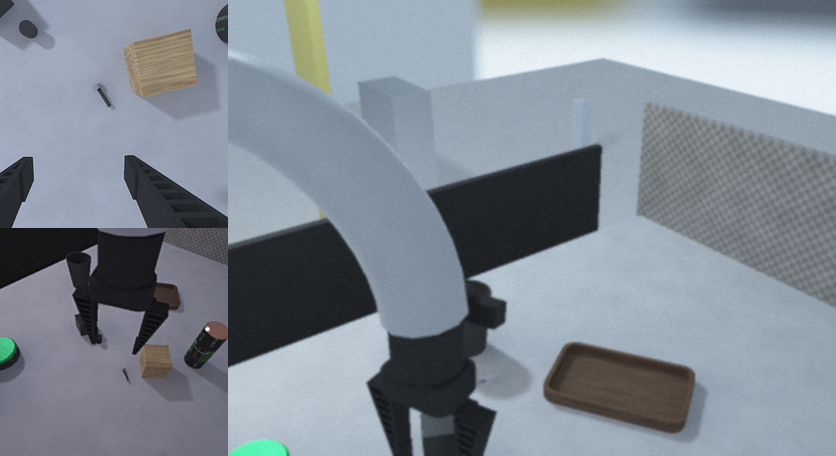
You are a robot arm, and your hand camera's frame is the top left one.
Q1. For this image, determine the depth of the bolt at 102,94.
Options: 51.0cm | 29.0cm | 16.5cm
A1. 29.0cm

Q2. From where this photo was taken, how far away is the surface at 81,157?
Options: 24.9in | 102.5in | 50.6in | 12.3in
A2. 12.3in

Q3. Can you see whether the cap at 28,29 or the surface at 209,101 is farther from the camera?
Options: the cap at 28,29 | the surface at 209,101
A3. the surface at 209,101

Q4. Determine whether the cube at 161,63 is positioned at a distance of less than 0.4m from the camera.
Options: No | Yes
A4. Yes

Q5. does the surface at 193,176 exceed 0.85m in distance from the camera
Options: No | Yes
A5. No

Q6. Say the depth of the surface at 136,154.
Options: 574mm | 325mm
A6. 325mm

